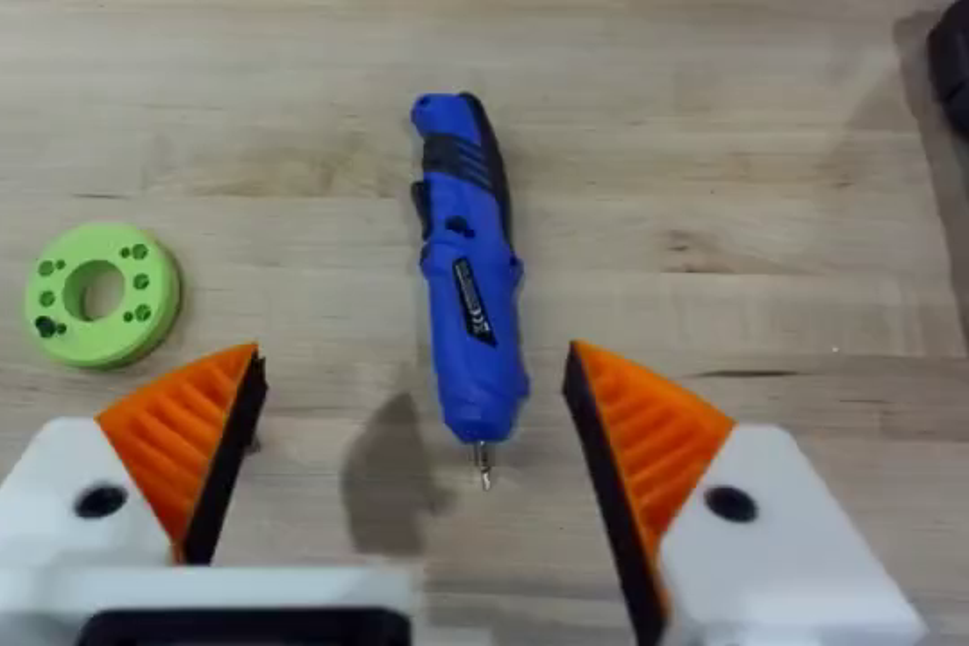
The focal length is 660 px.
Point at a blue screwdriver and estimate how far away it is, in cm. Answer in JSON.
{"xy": [469, 261], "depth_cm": 35.3}
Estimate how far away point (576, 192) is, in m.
0.40
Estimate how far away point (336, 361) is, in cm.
38.9
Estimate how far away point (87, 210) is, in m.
0.43
